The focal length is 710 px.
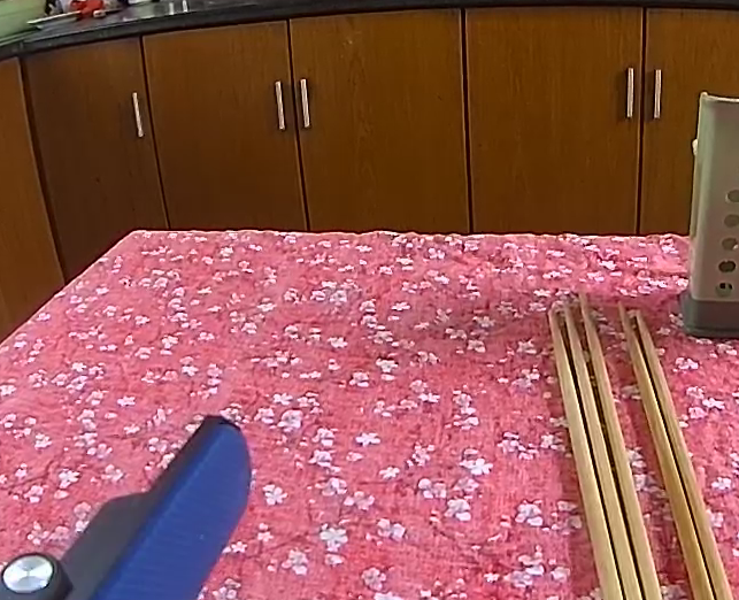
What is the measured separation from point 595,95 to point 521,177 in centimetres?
24.5

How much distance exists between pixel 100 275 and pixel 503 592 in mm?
416

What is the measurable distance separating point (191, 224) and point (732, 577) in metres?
1.635

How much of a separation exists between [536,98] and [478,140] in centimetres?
15.6

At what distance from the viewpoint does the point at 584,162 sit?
4.808 feet

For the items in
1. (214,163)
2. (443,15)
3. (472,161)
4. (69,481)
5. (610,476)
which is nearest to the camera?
(610,476)

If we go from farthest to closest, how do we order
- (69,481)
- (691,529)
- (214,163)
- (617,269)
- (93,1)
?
1. (93,1)
2. (214,163)
3. (617,269)
4. (69,481)
5. (691,529)

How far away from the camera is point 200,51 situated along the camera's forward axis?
59.72 inches

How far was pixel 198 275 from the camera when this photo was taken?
52.3 centimetres

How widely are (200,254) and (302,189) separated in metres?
1.088

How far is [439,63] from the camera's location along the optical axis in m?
1.427

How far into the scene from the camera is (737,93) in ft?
4.322

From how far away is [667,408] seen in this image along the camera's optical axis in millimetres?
321

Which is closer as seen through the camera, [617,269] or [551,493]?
[551,493]

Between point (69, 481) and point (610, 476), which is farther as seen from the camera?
point (69, 481)

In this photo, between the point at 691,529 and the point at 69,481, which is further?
the point at 69,481

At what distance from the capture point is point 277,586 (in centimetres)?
26.3

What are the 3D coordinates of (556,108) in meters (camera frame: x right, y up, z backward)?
(0.390, 0.406, -1.422)

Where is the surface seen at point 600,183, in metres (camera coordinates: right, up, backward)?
(0.505, 0.256, -1.481)

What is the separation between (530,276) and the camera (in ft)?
1.541

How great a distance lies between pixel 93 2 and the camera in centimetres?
189.2

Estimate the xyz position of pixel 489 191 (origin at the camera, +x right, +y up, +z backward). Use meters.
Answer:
(0.263, 0.241, -1.539)

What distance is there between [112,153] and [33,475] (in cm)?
150.7
